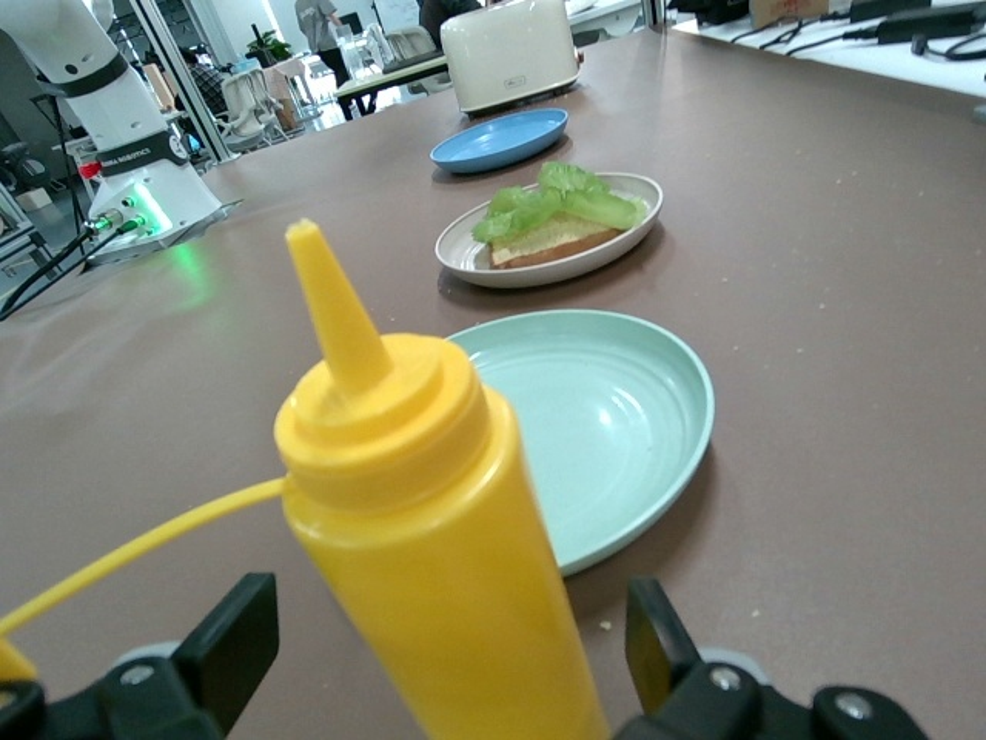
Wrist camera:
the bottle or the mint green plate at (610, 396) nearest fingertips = The bottle
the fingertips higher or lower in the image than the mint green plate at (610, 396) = Lower
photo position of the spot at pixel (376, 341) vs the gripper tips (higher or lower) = Higher
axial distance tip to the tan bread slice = 0.333 m
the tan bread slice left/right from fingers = Right: 0.070 m
